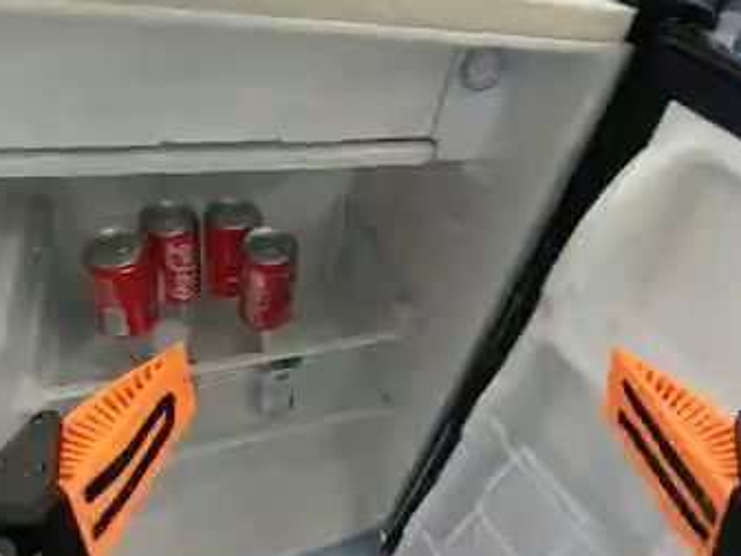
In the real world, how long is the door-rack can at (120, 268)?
~4.1 inches.

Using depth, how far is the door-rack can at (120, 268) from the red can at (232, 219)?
~4.6 inches.

